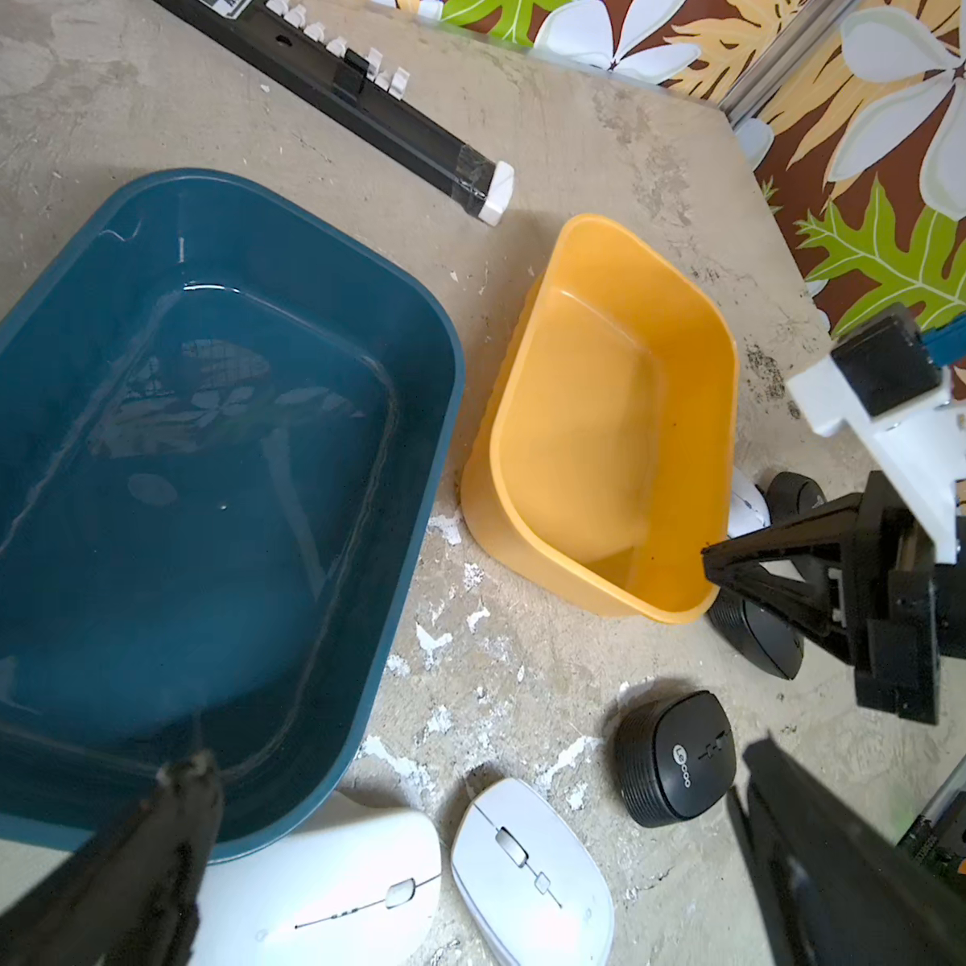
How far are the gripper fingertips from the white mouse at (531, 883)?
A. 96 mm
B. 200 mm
B. 200 mm
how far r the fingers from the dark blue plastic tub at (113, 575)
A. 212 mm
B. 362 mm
A. 212 mm
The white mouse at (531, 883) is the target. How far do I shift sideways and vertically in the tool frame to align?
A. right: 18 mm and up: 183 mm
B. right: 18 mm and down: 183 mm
B. right: 18 mm and down: 183 mm
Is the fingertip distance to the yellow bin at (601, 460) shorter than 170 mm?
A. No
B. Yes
A. No
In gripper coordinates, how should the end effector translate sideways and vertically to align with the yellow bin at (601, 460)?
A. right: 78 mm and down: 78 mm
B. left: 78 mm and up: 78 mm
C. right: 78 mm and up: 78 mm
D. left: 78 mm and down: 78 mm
A. right: 78 mm and down: 78 mm
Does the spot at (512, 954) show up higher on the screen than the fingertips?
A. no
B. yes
A. no
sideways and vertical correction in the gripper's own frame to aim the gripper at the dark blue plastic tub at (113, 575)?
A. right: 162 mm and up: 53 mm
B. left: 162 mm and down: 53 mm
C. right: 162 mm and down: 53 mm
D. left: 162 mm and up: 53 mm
B. left: 162 mm and down: 53 mm
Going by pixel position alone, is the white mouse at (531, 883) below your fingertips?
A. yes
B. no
A. yes
